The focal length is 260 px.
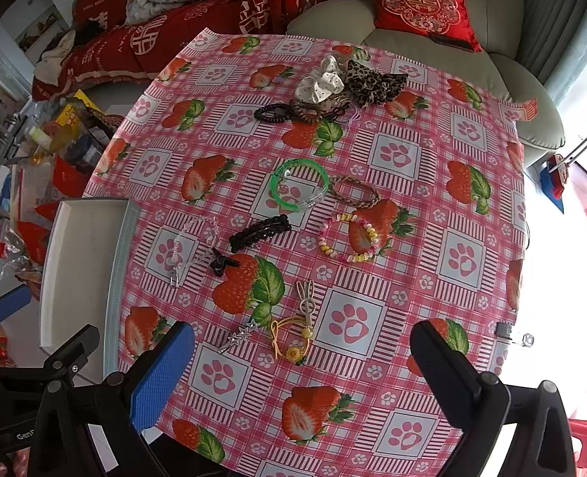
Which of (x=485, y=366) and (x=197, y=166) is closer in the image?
(x=485, y=366)

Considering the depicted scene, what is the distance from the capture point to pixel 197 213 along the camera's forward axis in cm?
34.5

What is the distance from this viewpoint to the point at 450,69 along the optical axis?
1.667ft

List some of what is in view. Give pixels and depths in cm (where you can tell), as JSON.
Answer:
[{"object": "red cushion", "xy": [420, 10]}, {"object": "braided brown bracelet", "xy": [355, 193]}, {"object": "yellow flower hair tie", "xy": [292, 340]}, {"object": "black hair clip", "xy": [260, 227], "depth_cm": 32.0}, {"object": "star clip", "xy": [238, 336], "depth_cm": 28.1}, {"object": "clear bead chain", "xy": [191, 246]}]

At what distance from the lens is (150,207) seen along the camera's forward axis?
360 millimetres

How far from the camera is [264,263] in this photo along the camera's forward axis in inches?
12.36

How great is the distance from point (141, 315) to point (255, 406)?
0.20m

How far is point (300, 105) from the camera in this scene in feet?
1.24

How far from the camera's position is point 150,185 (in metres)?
0.37

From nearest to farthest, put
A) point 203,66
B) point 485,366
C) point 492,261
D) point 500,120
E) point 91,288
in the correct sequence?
point 485,366 → point 492,261 → point 91,288 → point 500,120 → point 203,66

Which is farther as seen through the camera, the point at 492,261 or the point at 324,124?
the point at 324,124

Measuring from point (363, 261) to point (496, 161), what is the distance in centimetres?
31.5

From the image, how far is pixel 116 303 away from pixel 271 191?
0.28m

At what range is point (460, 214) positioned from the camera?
0.30 metres

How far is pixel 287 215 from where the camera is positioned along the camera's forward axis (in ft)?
1.08

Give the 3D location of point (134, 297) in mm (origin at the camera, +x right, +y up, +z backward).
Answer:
(-237, -83, -318)

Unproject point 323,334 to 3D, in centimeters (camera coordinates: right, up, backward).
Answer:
(3.5, -11.2, -28.0)

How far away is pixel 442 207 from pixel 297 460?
1.286ft
